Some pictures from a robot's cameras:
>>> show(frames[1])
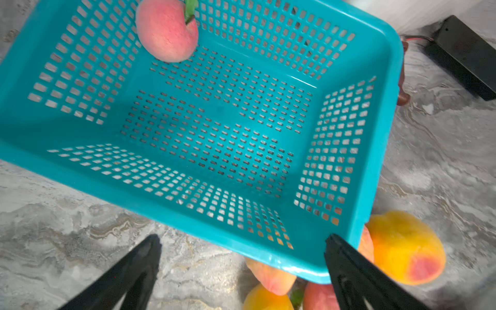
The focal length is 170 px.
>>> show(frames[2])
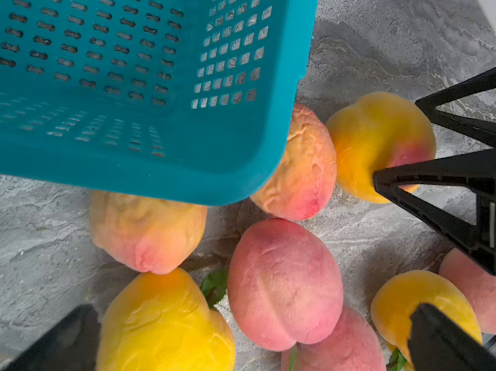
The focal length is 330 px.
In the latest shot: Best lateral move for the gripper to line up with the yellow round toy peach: left.
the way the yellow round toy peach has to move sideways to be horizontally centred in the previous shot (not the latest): left.
